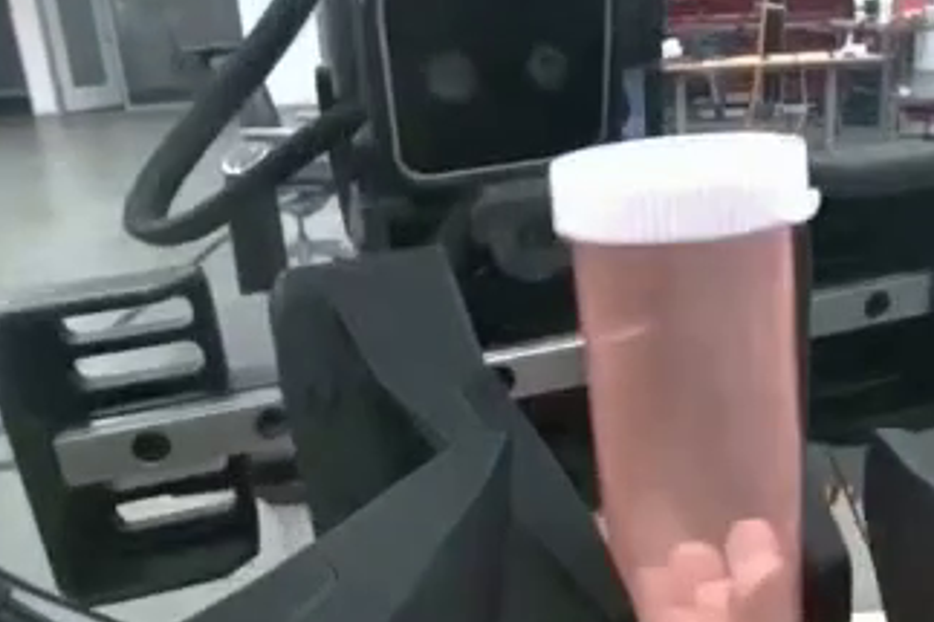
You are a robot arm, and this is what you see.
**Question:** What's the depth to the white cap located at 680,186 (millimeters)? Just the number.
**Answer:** 97

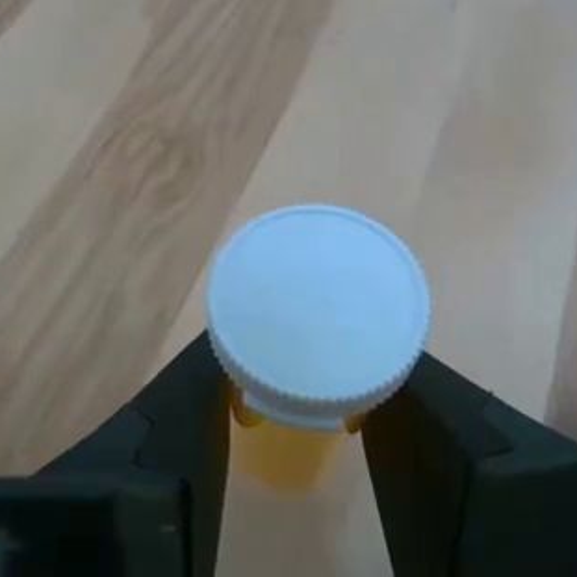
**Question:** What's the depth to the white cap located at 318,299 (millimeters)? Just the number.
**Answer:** 70

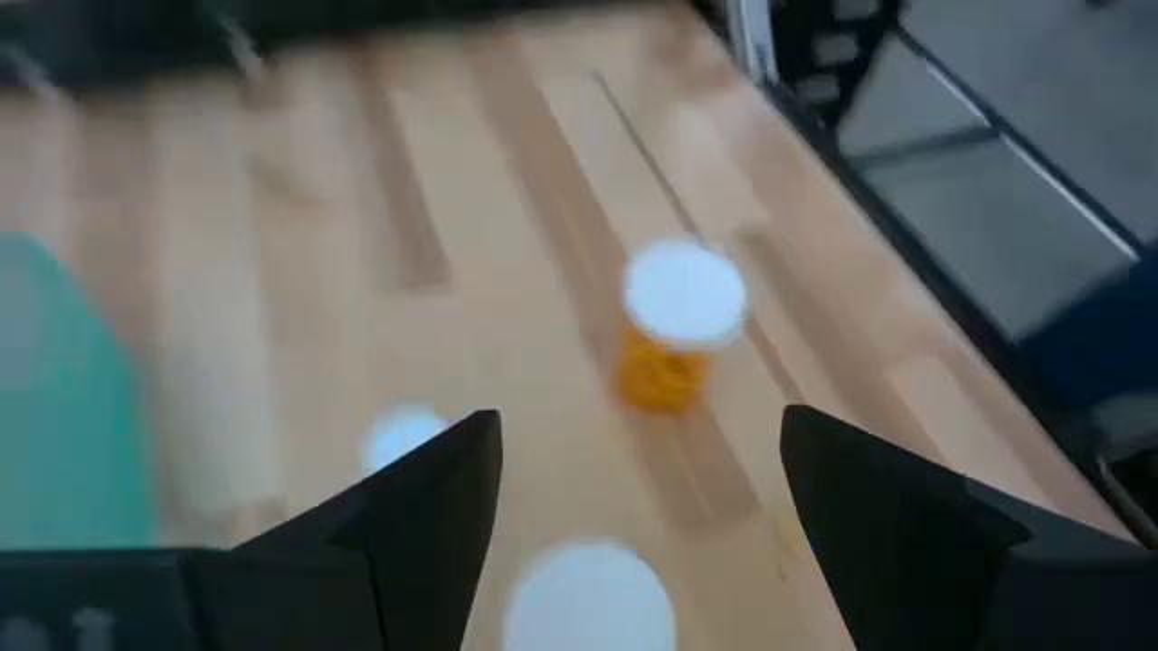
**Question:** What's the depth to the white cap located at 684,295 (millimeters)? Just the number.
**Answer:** 213

